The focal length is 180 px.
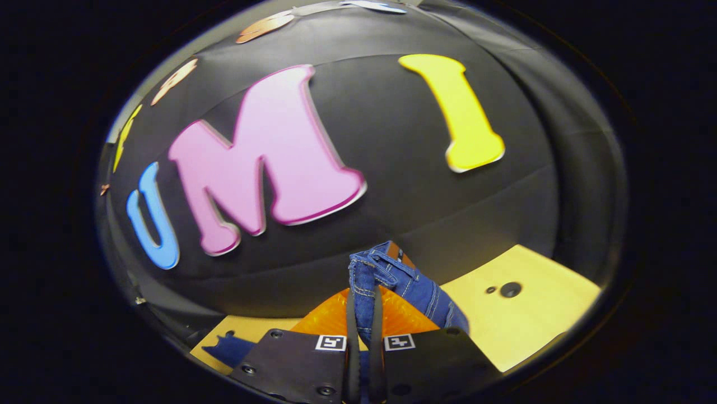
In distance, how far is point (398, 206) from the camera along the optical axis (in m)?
0.290

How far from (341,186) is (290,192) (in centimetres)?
8.2

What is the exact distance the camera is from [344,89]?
0.227 metres

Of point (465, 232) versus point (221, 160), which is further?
point (465, 232)

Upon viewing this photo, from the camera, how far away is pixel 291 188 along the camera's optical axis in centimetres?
26.2

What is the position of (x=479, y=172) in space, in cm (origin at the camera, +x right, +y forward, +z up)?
(23.2, 28.3, 7.4)

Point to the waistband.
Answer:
[386, 275]

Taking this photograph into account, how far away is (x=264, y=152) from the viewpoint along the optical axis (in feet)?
0.786

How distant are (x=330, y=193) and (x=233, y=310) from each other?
1.577 feet

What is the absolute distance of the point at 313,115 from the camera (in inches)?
9.27

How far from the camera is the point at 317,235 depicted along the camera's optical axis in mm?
290

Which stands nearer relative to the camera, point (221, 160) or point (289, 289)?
point (221, 160)

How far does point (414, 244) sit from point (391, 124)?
237mm

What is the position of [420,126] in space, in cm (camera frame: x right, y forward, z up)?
(10.2, 25.8, 15.1)

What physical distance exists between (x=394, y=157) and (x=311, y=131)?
13.7 centimetres

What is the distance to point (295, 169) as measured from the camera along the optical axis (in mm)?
256

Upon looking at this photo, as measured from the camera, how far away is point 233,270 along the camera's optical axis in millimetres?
288
